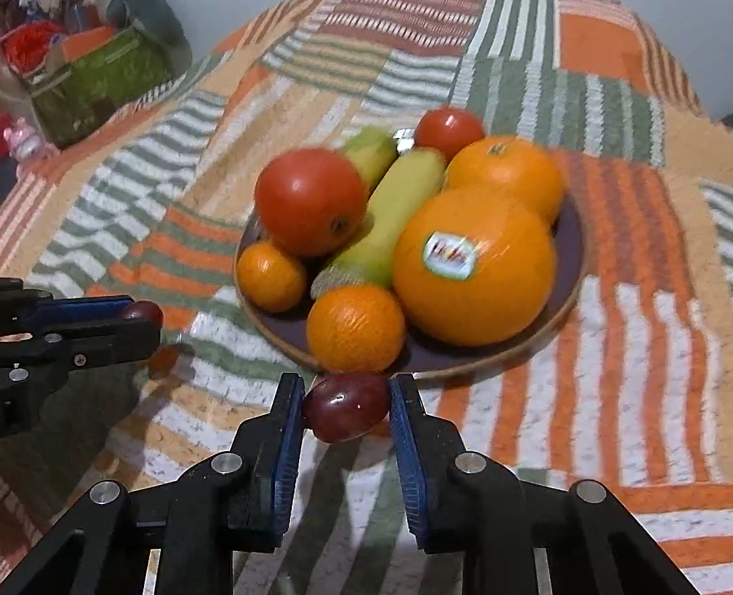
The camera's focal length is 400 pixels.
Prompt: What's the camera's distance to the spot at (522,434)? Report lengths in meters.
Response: 0.143 m

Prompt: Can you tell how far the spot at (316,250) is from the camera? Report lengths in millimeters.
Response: 171 mm

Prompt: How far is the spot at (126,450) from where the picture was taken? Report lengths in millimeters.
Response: 150 mm

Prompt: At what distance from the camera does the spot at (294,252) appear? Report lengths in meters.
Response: 0.175 m

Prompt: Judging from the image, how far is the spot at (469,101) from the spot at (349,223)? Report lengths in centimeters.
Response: 26.2 cm

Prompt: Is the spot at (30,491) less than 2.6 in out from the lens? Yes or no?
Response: no

